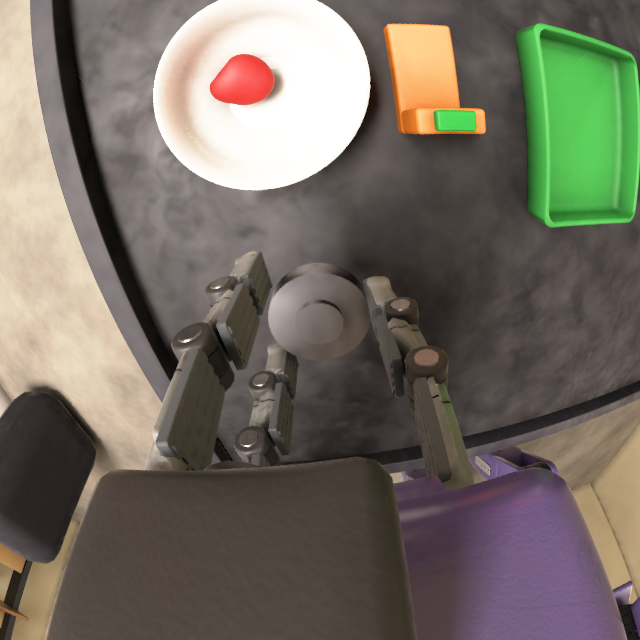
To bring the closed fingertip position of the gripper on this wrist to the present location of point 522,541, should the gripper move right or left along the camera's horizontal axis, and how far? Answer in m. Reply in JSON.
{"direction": "right", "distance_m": 0.024}

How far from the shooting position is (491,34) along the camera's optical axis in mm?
163

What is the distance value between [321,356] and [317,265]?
0.165 ft

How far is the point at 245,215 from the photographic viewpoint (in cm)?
25.5

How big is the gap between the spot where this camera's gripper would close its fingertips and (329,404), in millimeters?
246

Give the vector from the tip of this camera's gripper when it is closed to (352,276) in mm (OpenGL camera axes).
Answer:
(15, 24, -6)

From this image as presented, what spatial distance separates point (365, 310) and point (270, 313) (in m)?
0.048

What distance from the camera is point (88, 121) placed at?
19.4cm

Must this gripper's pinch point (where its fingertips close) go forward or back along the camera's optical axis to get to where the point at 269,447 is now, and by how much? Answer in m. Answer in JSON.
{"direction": "back", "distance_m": 0.027}

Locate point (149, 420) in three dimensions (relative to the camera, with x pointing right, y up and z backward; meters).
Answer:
(-0.599, -0.353, -0.984)

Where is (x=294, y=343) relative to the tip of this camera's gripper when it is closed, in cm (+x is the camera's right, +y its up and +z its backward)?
(-1.5, -1.0, -1.6)

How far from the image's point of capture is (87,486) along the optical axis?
1.385m

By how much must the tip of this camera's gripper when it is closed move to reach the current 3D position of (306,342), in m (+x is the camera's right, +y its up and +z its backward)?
(-0.009, -0.009, -0.016)

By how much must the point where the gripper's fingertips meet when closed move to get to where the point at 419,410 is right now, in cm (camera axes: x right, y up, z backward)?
(2.8, -2.5, 6.4)

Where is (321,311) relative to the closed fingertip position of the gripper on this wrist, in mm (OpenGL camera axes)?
(-1, 7, -1)

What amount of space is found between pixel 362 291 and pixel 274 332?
0.050 m

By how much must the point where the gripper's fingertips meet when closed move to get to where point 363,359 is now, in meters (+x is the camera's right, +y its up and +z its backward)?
(0.045, -0.040, -0.187)

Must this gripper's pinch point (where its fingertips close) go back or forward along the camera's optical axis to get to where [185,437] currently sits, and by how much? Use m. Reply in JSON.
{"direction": "back", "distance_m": 0.085}

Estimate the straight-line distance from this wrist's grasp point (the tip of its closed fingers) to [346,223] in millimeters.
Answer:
137

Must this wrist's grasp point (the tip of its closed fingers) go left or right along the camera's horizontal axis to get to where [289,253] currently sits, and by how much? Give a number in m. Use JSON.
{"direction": "left", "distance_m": 0.028}
